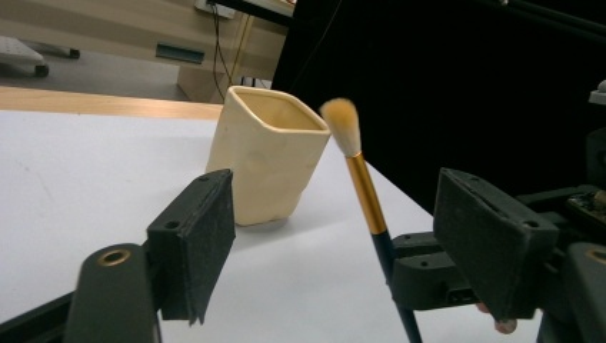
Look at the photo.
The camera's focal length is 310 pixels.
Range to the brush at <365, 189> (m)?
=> 0.119 metres
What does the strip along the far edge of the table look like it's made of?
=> It looks like it's made of light-coloured wood.
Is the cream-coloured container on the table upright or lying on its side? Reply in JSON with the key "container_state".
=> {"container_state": "upright"}
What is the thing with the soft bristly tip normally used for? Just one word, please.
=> Painting
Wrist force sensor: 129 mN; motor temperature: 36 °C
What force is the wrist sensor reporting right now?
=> The wrist force sensor is reporting 129 mN.
